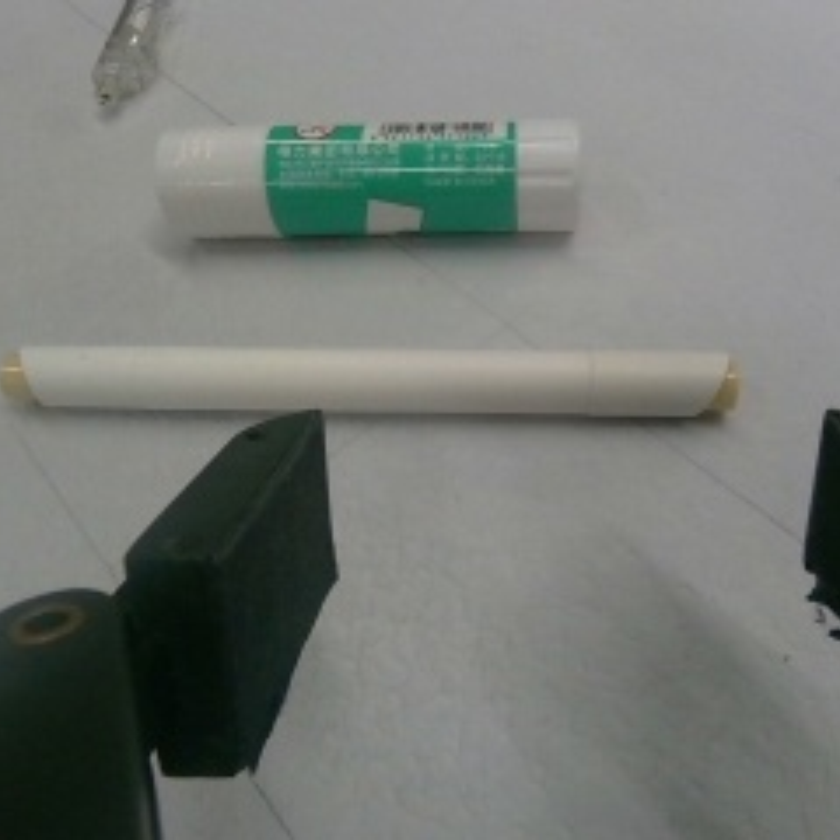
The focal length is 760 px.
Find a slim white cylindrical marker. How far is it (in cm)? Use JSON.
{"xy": [614, 383], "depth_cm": 14.9}
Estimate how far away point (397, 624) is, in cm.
13.2
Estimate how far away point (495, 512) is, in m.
0.144
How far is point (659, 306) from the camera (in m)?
0.173
